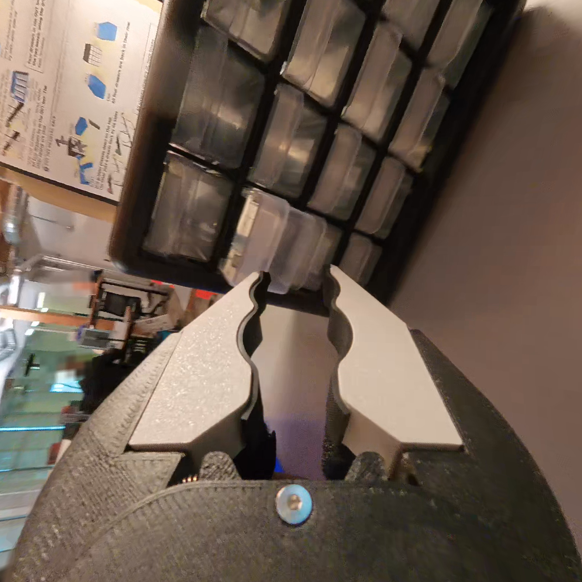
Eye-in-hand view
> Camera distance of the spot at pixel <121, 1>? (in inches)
roughly 17.8 inches
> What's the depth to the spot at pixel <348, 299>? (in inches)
roughly 4.3 inches
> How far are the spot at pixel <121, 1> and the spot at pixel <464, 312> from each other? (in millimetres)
roughly 615 millimetres
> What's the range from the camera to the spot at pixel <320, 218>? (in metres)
roughly 0.214 metres
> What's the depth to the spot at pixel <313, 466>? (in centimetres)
roughly 29.7 centimetres
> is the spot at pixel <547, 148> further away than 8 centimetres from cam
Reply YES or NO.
YES
